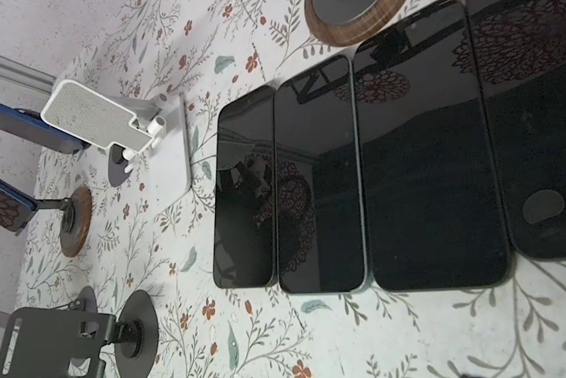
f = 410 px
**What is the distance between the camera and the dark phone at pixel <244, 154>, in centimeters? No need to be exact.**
33 centimeters.

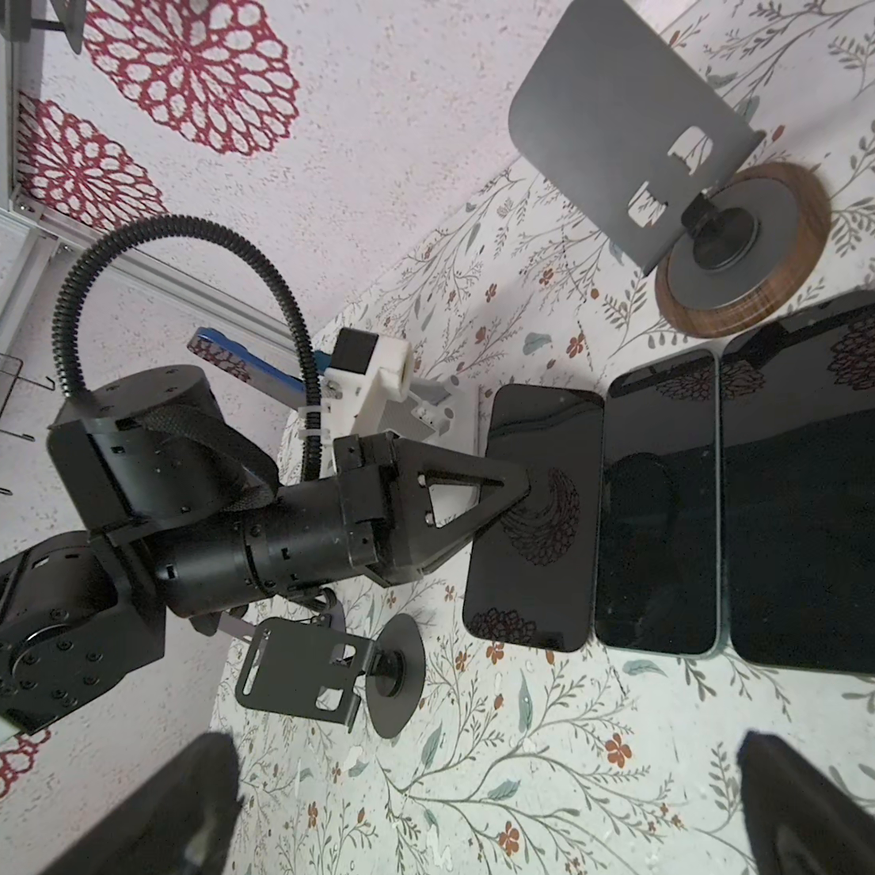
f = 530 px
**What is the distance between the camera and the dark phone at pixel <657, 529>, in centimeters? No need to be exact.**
27 centimeters.

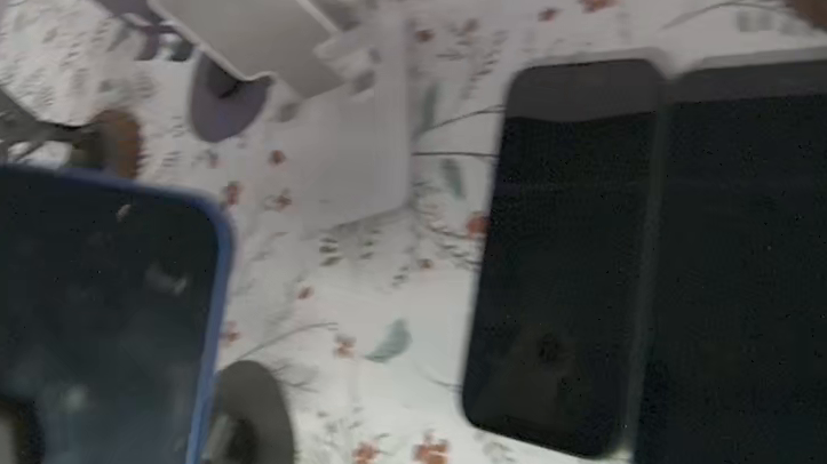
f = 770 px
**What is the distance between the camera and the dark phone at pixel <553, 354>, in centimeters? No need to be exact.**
30 centimeters.

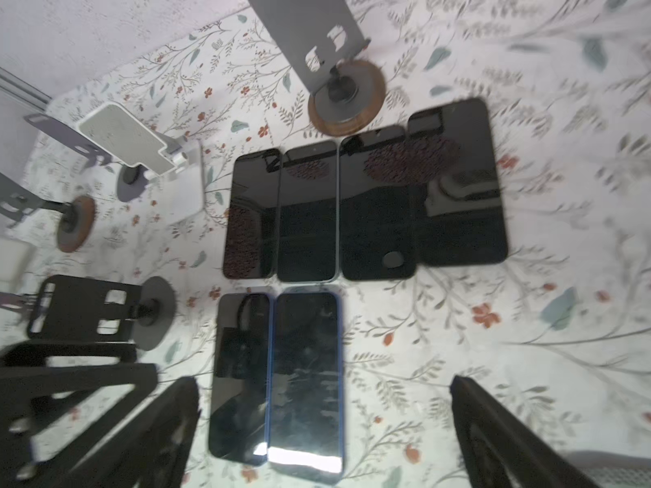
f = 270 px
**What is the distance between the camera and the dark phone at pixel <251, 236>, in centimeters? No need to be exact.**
32 centimeters.

